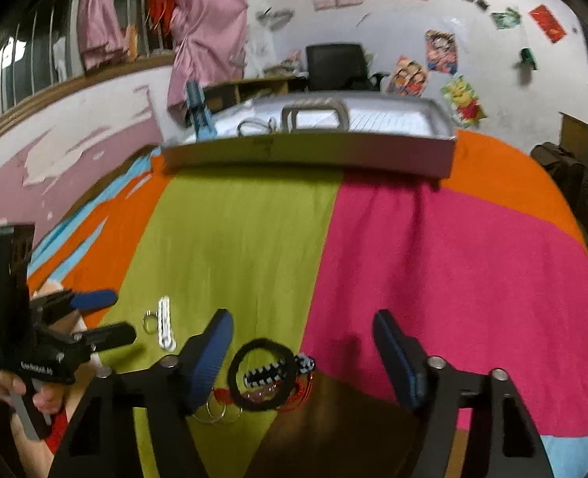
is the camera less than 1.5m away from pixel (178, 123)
Yes.
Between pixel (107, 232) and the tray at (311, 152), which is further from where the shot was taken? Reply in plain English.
Comparing the tray at (311, 152) with pixel (107, 232), the object at greater depth is pixel (107, 232).
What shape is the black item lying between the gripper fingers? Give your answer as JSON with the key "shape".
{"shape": "ring"}
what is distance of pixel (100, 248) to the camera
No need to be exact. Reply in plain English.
The z-distance from the camera to pixel (100, 248) is 0.26m.
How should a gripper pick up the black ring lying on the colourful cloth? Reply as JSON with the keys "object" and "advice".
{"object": "black ring", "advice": "Pinch one side of the band gently and lift slowly so the small items next to it don't get dragged along."}
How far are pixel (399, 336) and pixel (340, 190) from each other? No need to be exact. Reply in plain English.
Pixel (399, 336) and pixel (340, 190) sit about 0.13m from each other.
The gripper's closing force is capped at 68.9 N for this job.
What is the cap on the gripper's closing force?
The closing force is capped at 68.9 N.
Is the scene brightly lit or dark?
Brightly lit
